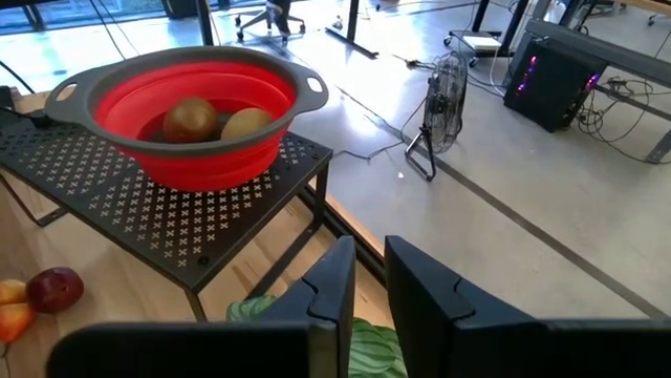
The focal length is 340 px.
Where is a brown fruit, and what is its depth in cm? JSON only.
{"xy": [190, 121], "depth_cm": 34.7}
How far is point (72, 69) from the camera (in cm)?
245.4
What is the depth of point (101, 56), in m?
2.644
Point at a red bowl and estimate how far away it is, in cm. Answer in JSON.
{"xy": [127, 92], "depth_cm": 34.3}
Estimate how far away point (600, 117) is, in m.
2.419
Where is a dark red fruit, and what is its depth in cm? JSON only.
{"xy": [55, 289], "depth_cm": 34.7}
